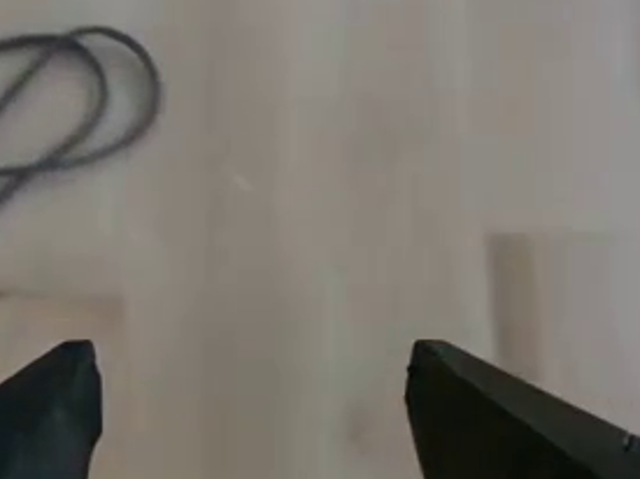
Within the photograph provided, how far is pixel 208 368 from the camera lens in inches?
6.86

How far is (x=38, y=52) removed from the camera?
18.0 cm

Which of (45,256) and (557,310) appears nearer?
(45,256)

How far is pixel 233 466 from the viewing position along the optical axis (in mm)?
172

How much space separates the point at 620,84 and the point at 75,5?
0.457ft

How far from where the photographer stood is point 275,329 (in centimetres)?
17.9

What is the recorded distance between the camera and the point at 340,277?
0.184m

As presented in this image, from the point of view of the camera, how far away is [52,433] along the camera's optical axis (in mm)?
78

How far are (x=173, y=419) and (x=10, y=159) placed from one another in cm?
7.3

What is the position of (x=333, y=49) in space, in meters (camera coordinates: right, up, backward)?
(0.003, 0.048, -0.194)

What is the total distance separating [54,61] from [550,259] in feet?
0.429

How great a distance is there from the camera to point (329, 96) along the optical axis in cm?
19.2

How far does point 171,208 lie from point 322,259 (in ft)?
0.126

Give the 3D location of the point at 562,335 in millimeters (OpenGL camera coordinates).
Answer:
(57, -23, -191)

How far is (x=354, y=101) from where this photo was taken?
0.632 ft

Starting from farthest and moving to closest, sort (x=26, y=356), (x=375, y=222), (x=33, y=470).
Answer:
1. (x=375, y=222)
2. (x=26, y=356)
3. (x=33, y=470)

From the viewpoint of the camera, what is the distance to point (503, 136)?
198 mm

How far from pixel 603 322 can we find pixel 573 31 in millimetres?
74

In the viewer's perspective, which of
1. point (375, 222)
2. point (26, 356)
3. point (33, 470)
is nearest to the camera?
point (33, 470)

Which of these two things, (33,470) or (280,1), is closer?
(33,470)

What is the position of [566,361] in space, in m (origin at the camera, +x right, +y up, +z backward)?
(0.057, -0.029, -0.190)

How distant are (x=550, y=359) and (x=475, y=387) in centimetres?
10.4
